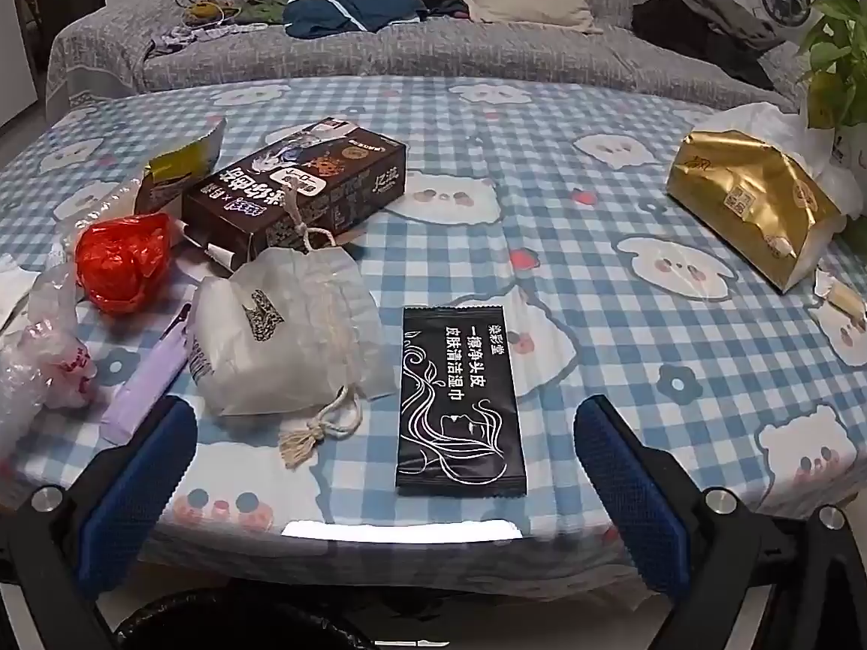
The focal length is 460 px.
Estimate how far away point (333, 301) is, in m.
0.244
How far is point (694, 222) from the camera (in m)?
0.353
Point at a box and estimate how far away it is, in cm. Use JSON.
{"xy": [350, 172], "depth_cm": 31.9}
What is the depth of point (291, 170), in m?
0.322
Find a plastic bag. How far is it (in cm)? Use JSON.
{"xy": [279, 335], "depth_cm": 21.7}
